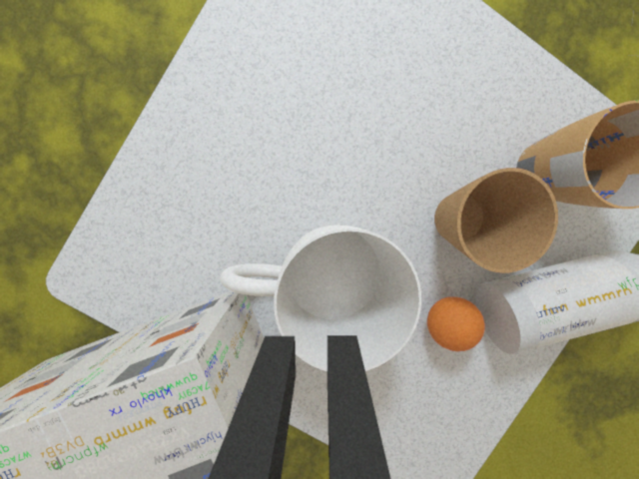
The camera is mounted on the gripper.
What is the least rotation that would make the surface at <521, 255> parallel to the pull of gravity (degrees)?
10
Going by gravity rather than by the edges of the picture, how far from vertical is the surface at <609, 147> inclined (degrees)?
8
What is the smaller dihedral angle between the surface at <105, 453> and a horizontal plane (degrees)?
0
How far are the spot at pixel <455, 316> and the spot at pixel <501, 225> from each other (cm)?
8.1
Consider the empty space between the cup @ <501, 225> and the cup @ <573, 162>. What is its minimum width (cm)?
1.6
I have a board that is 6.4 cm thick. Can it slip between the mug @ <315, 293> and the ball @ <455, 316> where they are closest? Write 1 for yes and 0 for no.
0
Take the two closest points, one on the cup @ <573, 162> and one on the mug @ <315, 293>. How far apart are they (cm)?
12.3
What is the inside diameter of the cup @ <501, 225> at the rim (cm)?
6.4
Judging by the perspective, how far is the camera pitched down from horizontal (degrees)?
83
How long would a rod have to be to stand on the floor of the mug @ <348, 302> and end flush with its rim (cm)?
7.9
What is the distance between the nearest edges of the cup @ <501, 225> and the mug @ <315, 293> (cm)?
4.0
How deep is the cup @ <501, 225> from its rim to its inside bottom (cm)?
6.1
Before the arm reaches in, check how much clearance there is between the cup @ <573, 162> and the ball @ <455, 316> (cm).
9.9
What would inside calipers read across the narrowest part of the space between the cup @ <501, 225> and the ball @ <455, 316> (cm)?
3.7
